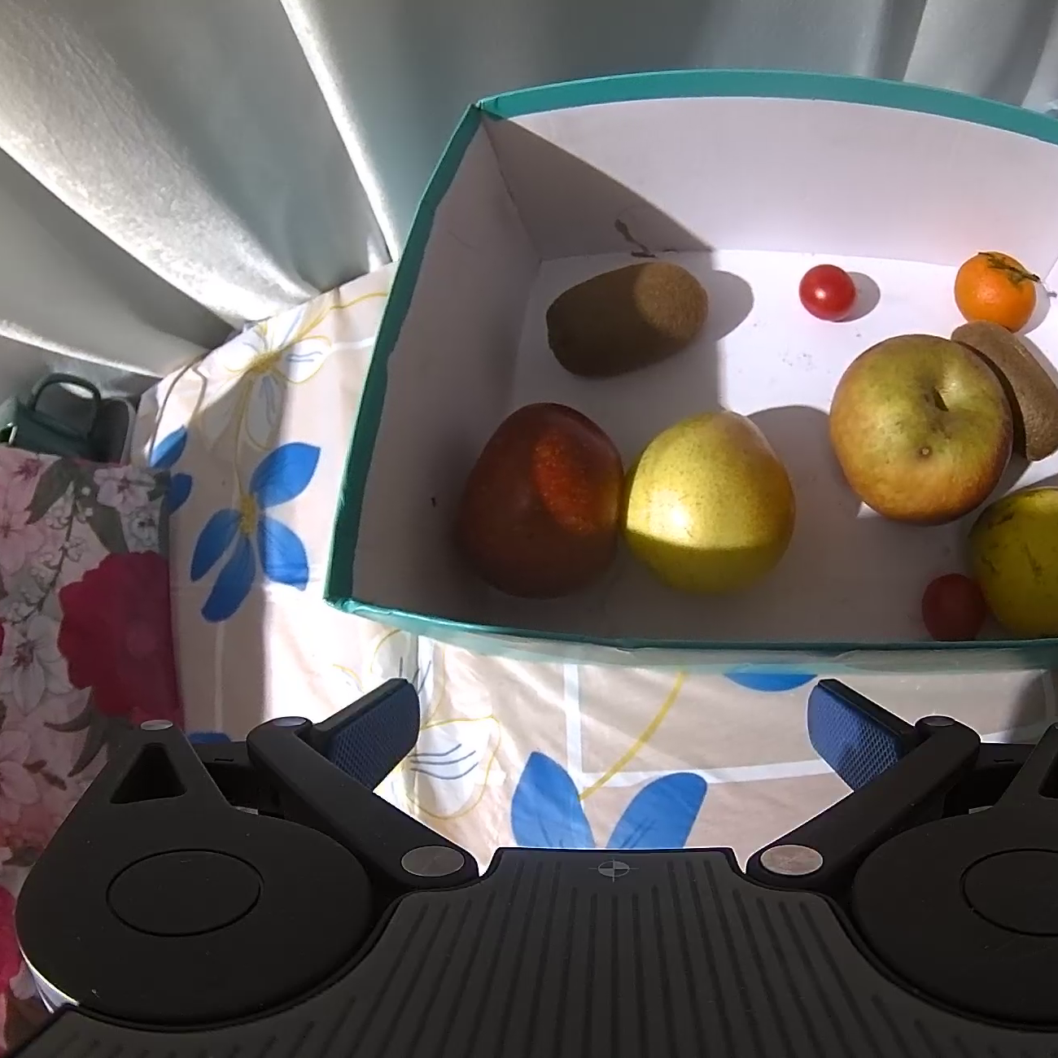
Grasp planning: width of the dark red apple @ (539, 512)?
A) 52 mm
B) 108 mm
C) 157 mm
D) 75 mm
A)
